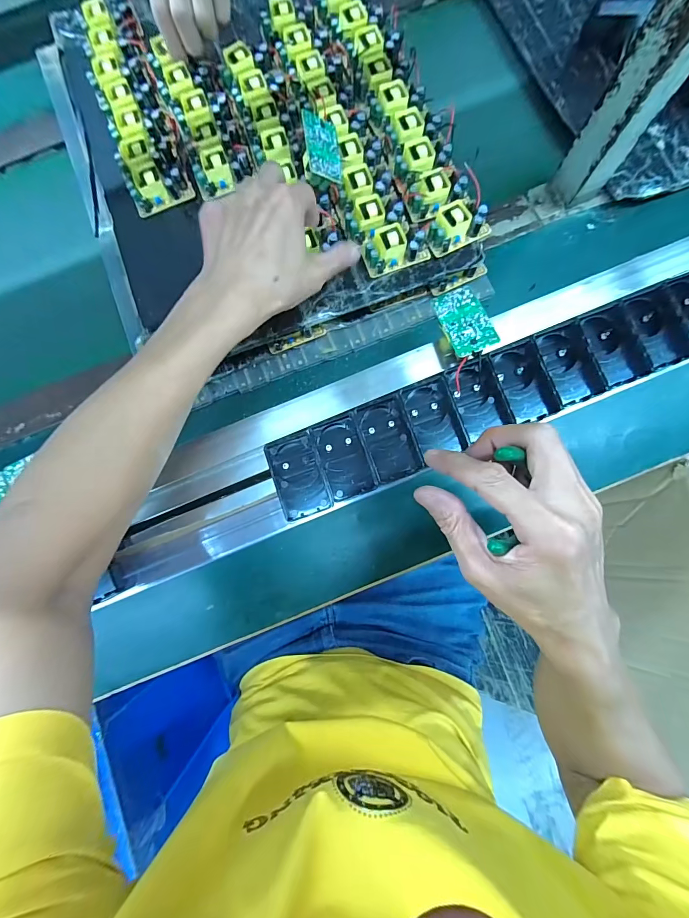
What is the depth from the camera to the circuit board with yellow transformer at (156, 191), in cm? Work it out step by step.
Opposite edges: (135, 204), (189, 181)
Physical size across the view ≈ 6.2 cm
Apparent size = √((189 - 135)² + (204 - 181)²) = 59 px
Focal length ≈ 360 px
Depth = focal length · physical size / apparent size = 360 · 6.2 / 59 = 37.8 cm
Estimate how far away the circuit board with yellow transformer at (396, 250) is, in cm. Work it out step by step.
Opposite edges: (364, 264), (424, 243)
Physical size across the view ≈ 6.3 cm
Apparent size = √((424 - 364)² + (264 - 243)²) = 64 px
Depth = focal length · physical size / apparent size = 360 · 6.3 / 64 = 35.4 cm
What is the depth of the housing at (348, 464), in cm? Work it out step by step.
Opposite edges: (331, 421), (358, 495)
Physical size across the view ≈ 7.2 cm
Apparent size = √((358 - 331)² + (495 - 421)²) = 79 px
Depth = focal length · physical size / apparent size = 360 · 7.2 / 79 = 32.8 cm
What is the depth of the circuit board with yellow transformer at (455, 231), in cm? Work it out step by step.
Opposite edges: (428, 237), (486, 212)
Physical size across the view ≈ 6.2 cm
Apparent size = √((486 - 428)² + (237 - 212)²) = 63 px
Depth = focal length · physical size / apparent size = 360 · 6.2 / 63 = 35.4 cm
